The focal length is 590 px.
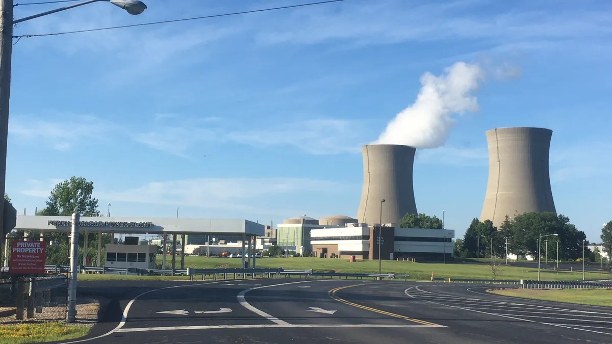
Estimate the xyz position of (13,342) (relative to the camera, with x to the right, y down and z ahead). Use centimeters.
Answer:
(-629, 366, 1277)

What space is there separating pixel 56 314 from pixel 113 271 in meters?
34.0

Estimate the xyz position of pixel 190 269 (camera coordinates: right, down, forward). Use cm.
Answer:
(-885, 754, 4575)

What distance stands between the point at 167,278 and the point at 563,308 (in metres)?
29.6

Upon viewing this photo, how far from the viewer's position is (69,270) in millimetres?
16938

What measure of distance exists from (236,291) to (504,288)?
28009 mm

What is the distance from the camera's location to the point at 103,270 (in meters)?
50.5

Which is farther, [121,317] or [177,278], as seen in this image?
[177,278]

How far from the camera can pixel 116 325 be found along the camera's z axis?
51.6ft

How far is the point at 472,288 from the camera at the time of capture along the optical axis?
4772cm

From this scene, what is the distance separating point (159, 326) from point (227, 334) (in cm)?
236

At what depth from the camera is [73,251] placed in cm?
1587

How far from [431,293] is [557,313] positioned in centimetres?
1229

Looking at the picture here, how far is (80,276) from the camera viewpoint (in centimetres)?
4481

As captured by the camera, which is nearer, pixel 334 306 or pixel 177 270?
pixel 334 306

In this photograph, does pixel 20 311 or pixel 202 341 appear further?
pixel 20 311

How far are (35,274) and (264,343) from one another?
814cm

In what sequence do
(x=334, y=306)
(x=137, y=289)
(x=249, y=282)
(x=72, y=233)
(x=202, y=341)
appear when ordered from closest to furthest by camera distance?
(x=202, y=341)
(x=72, y=233)
(x=334, y=306)
(x=137, y=289)
(x=249, y=282)

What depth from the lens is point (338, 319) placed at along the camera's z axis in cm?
1817

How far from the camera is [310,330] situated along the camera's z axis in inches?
603

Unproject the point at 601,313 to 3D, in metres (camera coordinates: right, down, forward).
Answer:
(11.99, 5.73, 24.11)

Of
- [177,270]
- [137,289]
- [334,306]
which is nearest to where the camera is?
[334,306]

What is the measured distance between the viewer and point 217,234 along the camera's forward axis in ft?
195
